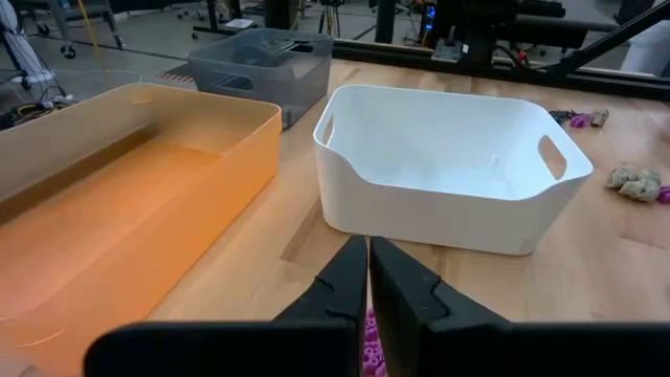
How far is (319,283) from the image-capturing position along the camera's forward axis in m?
0.07

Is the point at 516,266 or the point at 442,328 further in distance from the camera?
the point at 516,266

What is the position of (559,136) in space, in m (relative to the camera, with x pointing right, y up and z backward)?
(0.179, 0.044, -0.271)

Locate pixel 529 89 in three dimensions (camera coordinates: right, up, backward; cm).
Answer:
(33.0, 17.6, -58.0)

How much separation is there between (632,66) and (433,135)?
3540 mm

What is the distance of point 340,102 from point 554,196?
0.652 ft

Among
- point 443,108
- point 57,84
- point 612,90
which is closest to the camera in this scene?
point 443,108

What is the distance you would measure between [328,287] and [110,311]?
175mm

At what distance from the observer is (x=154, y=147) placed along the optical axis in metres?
0.38

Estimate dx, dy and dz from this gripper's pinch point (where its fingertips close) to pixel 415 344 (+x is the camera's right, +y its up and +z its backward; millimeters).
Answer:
(4, -10, 46)

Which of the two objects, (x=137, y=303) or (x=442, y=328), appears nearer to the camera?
(x=442, y=328)

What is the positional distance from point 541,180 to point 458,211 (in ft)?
0.33

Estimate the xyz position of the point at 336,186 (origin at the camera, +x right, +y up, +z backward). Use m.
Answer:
(-0.001, 0.004, -0.258)

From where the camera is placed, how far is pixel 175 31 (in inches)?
171.29

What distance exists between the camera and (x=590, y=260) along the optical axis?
0.26m

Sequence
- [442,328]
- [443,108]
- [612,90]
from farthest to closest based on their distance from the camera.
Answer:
[612,90], [443,108], [442,328]

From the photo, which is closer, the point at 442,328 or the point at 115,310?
the point at 442,328

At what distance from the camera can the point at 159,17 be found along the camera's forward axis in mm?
4959

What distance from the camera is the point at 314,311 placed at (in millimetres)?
61

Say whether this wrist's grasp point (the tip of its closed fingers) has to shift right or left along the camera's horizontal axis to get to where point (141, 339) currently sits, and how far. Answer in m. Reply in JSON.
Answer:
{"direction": "left", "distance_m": 0.030}

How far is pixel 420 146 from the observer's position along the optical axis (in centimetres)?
36.3

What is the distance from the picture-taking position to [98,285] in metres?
0.17

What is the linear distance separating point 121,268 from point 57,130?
0.21 m

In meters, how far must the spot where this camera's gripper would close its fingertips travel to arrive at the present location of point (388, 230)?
0.17

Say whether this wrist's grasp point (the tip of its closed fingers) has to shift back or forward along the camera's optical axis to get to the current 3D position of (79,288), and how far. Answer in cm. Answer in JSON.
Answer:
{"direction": "forward", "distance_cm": 5.5}

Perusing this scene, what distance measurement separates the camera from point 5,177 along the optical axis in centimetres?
27.9

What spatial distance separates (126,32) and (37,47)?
957mm
